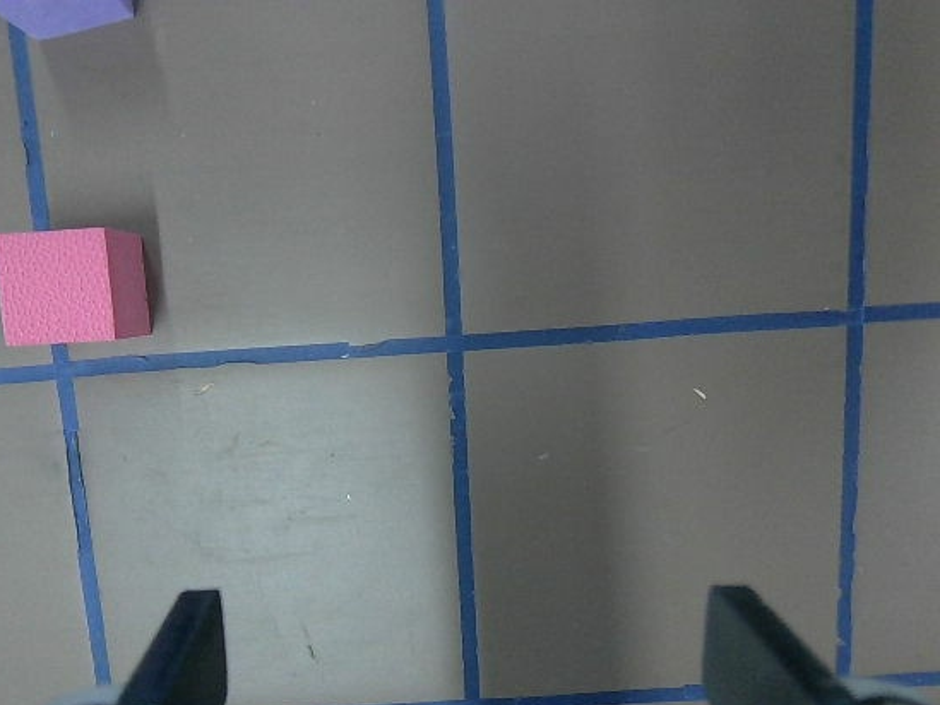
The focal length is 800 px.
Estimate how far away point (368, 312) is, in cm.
48.0
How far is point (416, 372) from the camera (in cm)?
48.6
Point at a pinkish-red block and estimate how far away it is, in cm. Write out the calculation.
Location: (71, 286)
Opposite edges: (67, 229), (75, 340)
Size in pixels = √((75 − 67)² + (340 − 229)²) = 111 px
True size ≈ 5.8 cm
Depth = focal length × true size / size in pixels = 800 × 5.8 / 111 = 41.8 cm
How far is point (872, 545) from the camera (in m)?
0.502
